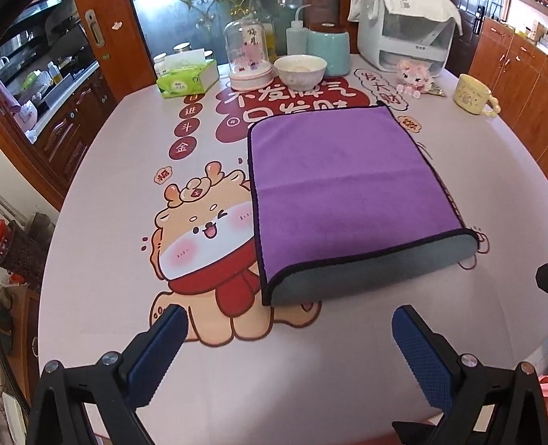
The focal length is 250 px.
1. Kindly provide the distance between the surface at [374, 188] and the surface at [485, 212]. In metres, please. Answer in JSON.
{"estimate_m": 0.21}
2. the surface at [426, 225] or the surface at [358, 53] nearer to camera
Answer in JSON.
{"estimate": "surface at [426, 225]"}
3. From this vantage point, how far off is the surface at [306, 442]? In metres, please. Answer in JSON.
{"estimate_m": 0.17}
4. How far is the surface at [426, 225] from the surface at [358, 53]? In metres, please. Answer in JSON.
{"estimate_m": 0.65}
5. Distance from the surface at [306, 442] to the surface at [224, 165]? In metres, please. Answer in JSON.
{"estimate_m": 0.39}
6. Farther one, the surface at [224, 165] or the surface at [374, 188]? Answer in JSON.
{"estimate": "surface at [224, 165]"}
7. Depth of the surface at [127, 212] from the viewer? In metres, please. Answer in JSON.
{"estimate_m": 0.35}
